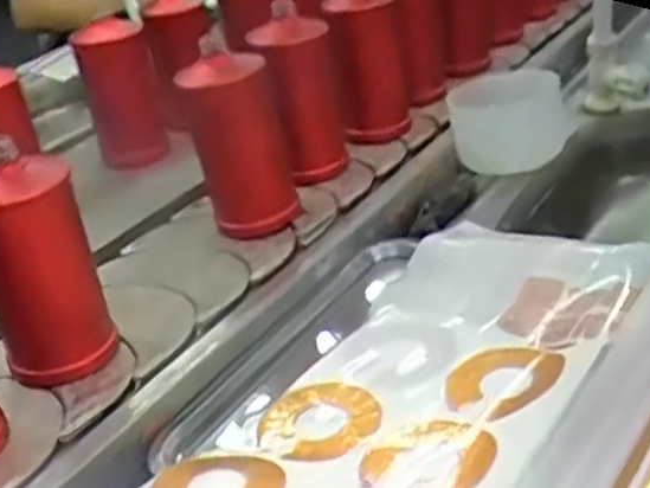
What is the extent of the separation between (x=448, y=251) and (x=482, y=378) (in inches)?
7.63

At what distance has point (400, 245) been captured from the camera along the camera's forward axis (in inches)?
32.27

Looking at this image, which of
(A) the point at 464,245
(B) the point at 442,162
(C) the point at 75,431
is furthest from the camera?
(B) the point at 442,162

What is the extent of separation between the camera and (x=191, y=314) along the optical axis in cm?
76.6

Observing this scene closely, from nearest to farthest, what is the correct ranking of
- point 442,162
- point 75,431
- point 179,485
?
point 179,485 → point 75,431 → point 442,162

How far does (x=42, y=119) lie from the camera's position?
1622 millimetres

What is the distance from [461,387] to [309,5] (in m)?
0.583

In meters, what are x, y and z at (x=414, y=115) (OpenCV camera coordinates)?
(0.120, -0.172, 1.171)

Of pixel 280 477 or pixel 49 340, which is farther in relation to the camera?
pixel 49 340

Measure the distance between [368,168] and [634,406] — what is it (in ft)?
1.349

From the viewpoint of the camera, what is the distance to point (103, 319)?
0.714 meters

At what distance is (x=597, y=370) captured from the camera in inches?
25.19

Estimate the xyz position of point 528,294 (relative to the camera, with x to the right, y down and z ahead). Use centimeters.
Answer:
(17.2, 4.2, 73.7)

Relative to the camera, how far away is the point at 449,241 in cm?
83.4

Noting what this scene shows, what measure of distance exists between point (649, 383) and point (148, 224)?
1.733 ft

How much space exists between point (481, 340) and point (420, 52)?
21.58 inches

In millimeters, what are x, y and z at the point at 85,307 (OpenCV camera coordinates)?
(-185, 49, 684)

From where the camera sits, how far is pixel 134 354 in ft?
2.396

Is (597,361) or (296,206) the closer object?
(597,361)

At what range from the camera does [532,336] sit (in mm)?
693

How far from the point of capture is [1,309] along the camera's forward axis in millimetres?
672

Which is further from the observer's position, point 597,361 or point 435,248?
point 435,248
